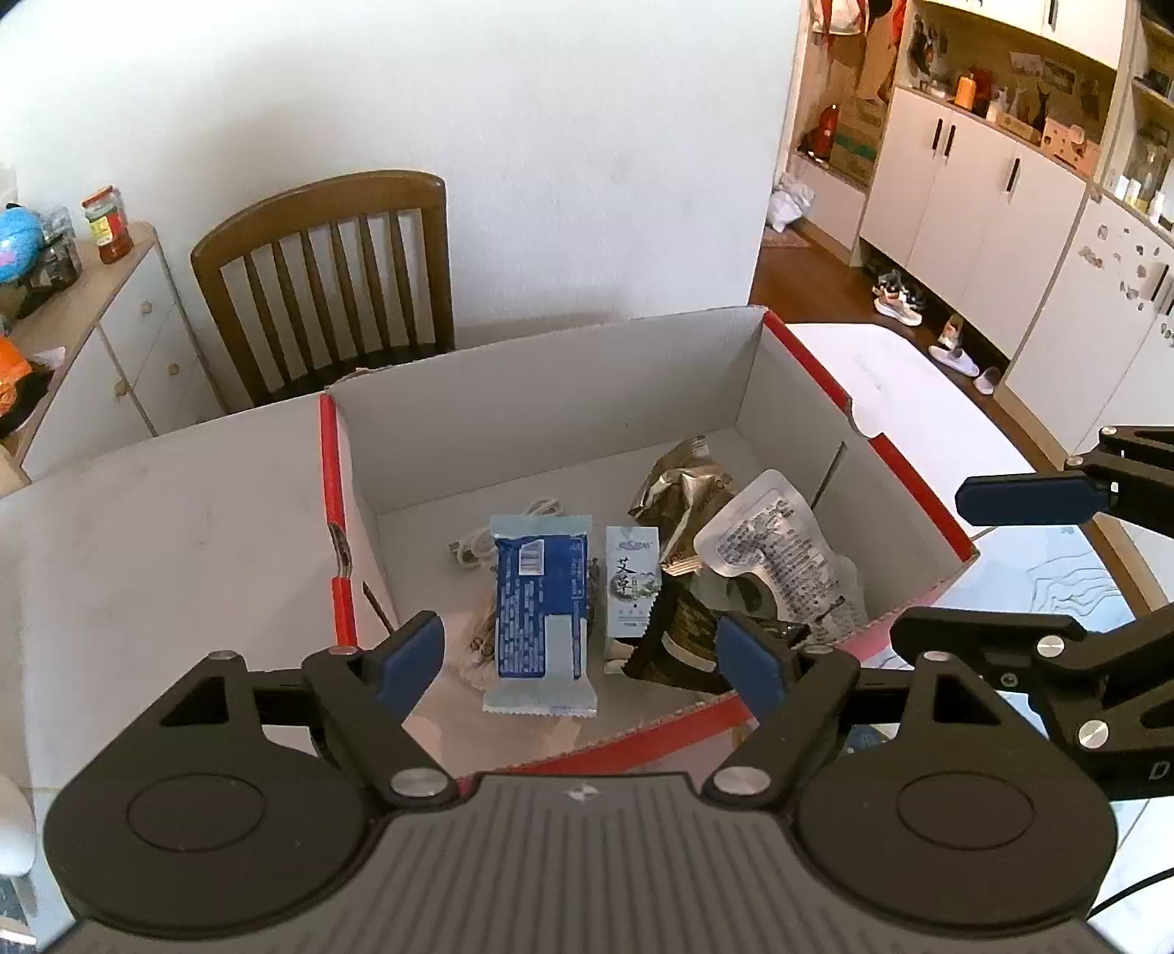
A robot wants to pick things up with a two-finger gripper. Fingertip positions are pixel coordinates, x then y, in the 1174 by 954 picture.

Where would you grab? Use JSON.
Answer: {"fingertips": [[479, 631], [607, 630]]}

